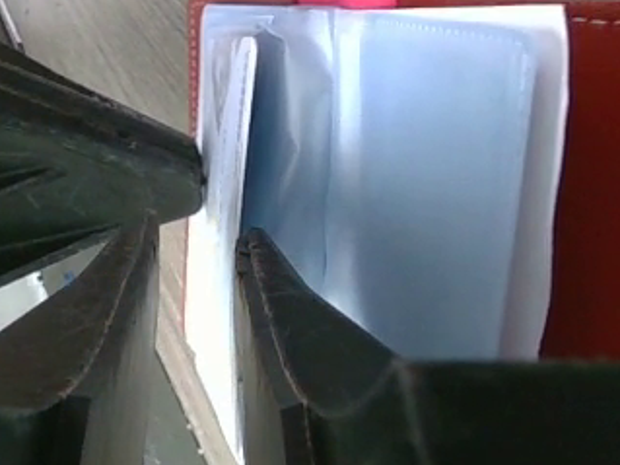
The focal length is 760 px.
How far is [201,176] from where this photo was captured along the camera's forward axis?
184 mm

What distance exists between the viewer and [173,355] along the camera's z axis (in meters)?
0.271

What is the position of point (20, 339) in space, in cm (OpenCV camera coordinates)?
(-3.3, 1.2, 8.5)

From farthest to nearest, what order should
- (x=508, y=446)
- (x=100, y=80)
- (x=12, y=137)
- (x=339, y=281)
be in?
(x=100, y=80) > (x=12, y=137) > (x=339, y=281) > (x=508, y=446)

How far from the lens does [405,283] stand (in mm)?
115

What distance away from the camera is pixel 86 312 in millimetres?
94

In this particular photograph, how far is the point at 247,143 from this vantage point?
145mm

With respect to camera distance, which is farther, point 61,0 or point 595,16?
point 61,0

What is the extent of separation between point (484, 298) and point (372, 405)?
60mm

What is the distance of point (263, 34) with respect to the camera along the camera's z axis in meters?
0.142

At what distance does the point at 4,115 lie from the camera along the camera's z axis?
15.7 centimetres

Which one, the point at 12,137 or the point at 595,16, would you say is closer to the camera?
the point at 595,16

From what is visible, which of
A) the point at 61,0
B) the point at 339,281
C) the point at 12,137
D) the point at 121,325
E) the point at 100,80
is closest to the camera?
the point at 121,325

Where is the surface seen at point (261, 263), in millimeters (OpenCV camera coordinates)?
(-8, 5, 119)

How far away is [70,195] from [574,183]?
119 mm

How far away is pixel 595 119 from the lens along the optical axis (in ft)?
0.321

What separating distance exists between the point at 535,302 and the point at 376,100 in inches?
1.44

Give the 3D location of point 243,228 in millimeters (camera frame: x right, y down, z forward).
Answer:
(-13, -1, 151)

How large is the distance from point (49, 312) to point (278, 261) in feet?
0.127

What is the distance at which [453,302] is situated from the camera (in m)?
0.106

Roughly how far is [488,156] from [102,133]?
0.104 metres

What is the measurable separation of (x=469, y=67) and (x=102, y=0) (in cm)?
22.2

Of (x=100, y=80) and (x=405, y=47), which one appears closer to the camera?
(x=405, y=47)
